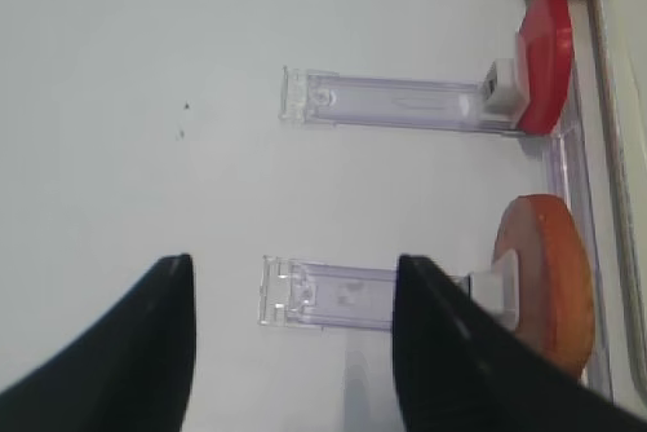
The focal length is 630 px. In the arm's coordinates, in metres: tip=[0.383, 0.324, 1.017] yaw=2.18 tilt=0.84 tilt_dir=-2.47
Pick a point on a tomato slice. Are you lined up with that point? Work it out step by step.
Tomato slice: pixel (546, 65)
Spot straight below the gripper: (321, 391)
Gap right in the image: about 0.128 m
Gap up in the image: about 0.156 m
Image right, in the arm's axes = (cos(yaw), sin(yaw)) = (cos(2.18), sin(2.18)) = (-0.572, 0.820)
Image up, in the arm's axes = (-sin(yaw), cos(yaw)) = (-0.820, -0.572)
Move = gap right * image right + gap up * image up = 0.128 * (-0.572, 0.820) + 0.156 * (-0.820, -0.572) = (-0.201, 0.016) m
Goal = tip + move = (0.383, 0.324) + (-0.201, 0.016) = (0.182, 0.340) m
Distance to move = sqrt((-0.201)^2 + 0.016^2) = 0.202 m
Lined up (within 0.02 m)? 0.202 >= 0.02, so no
